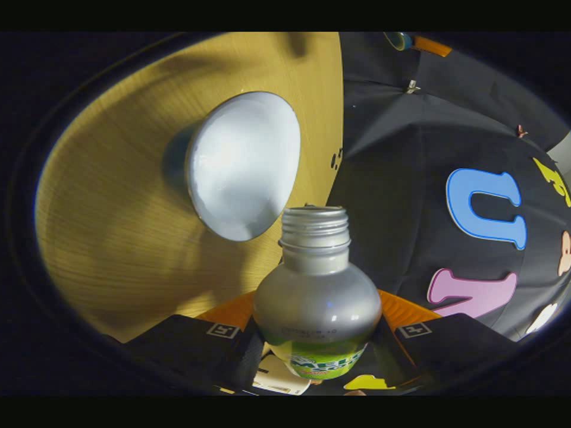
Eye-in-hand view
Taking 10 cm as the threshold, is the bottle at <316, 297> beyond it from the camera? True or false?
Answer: false
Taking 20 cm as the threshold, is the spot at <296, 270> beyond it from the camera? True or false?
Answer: false
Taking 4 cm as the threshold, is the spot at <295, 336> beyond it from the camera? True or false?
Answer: true
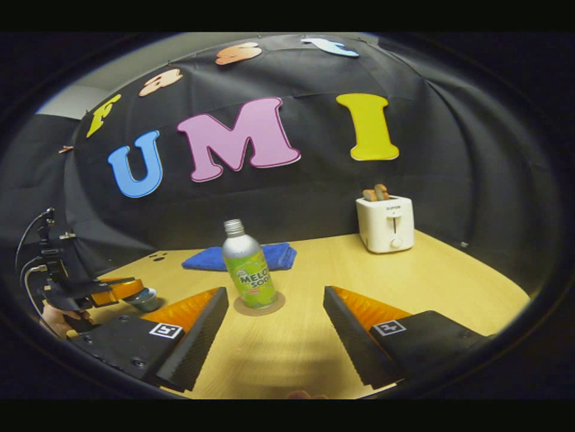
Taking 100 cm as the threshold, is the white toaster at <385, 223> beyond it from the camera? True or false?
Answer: false
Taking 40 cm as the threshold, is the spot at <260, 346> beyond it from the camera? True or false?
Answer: false
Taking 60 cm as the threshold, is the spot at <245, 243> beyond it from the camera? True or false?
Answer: false
